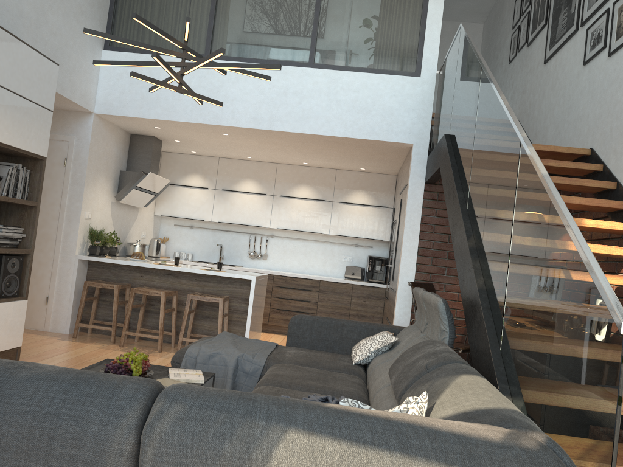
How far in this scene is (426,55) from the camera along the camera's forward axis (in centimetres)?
561

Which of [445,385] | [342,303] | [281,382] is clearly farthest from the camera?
[342,303]

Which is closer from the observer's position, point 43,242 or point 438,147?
point 438,147

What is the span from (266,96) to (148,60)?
136 centimetres

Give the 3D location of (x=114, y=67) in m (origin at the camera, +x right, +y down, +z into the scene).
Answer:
(-2.15, -1.80, 5.87)

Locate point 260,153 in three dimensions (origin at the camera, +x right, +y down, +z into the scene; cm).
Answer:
(-67, -106, 717)

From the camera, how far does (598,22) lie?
14.9ft

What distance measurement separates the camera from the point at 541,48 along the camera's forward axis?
6.10m

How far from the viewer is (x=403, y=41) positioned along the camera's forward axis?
18.7 feet

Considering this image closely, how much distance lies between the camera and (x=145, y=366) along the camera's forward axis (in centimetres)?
304

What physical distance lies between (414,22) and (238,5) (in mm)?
1897

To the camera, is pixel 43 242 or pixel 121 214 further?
pixel 121 214

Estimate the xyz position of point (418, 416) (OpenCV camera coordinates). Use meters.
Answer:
(0.27, 0.46, 1.36)

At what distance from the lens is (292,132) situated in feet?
18.7

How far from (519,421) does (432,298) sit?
1.74 meters

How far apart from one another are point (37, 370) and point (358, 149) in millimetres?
5126

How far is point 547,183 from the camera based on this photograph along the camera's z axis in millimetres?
1975

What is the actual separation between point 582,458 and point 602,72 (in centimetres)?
386

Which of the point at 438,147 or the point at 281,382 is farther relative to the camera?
the point at 438,147

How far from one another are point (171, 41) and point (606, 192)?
3.27 meters

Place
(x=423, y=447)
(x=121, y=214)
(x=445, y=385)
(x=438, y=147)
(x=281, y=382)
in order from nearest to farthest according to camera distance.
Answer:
(x=423, y=447) → (x=445, y=385) → (x=281, y=382) → (x=438, y=147) → (x=121, y=214)

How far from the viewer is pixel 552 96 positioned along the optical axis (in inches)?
218

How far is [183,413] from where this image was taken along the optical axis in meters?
1.32
